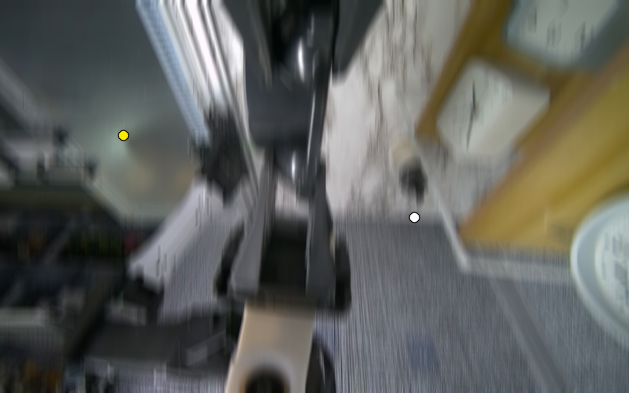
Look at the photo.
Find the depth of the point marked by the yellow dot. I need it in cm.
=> ~59.1 cm.
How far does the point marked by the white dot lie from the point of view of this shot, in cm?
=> ~69.4 cm.
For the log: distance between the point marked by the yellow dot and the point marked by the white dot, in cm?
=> ~87.1 cm.
